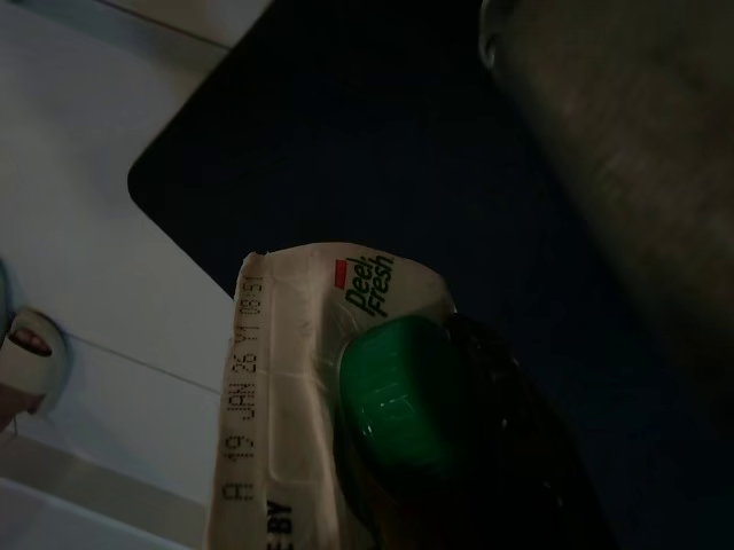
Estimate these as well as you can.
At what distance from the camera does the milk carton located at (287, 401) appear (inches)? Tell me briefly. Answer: The distance from the camera to the milk carton located at (287, 401) is 2.9 inches.
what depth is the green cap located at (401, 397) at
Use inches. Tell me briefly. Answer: The estimated depth of the green cap located at (401, 397) from the camera is 2.7 inches.
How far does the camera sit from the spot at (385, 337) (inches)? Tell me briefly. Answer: The spot at (385, 337) is at a depth of 3.0 inches.
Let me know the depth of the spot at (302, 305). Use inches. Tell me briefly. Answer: In camera coordinates, the spot at (302, 305) has a depth of 3.4 inches.
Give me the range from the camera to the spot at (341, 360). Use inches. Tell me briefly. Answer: The estimated depth of the spot at (341, 360) from the camera is 3.1 inches.
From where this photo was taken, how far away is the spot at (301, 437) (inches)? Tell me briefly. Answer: The range from the camera to the spot at (301, 437) is 2.8 inches.
